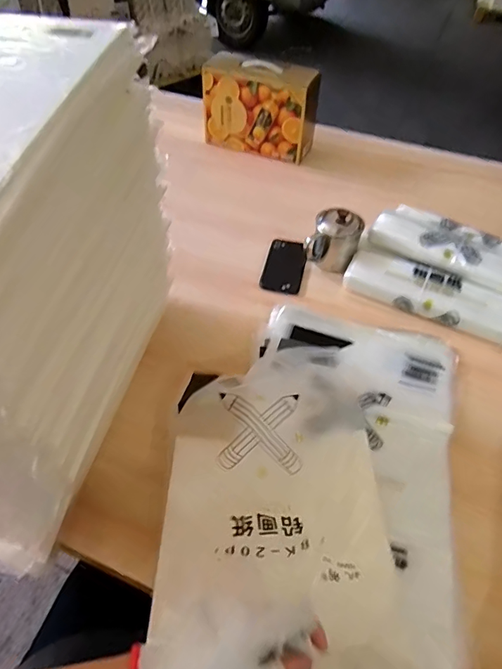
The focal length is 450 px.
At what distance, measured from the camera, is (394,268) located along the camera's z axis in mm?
800

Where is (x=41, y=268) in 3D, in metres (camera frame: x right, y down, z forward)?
(-0.154, -0.049, 0.328)

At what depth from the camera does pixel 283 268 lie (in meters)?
0.847

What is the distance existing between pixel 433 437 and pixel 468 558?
0.151m

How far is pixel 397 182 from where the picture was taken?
1107 millimetres

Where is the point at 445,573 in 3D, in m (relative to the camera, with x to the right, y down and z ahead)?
(0.228, 0.281, 0.526)

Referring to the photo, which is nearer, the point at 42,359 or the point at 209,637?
the point at 209,637

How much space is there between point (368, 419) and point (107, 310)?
0.385 metres

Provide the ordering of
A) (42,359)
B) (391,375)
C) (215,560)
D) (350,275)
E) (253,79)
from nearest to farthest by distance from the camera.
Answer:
(42,359), (215,560), (391,375), (350,275), (253,79)

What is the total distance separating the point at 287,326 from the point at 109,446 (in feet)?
1.106

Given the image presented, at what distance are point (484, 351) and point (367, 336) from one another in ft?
0.630

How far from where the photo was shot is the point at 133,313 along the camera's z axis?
0.587 m

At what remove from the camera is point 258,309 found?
0.789 metres

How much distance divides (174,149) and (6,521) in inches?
33.25

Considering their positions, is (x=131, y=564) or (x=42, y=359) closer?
(x=42, y=359)

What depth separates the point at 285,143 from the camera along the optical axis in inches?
41.51

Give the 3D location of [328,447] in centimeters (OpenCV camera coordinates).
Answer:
(10.0, 14.5, 57.7)

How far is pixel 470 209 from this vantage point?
41.07 inches

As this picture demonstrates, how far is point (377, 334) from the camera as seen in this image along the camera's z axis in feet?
2.460

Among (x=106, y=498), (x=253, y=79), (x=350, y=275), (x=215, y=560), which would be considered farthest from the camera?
(x=253, y=79)

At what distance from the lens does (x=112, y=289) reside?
504 millimetres

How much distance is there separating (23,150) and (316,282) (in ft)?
1.987
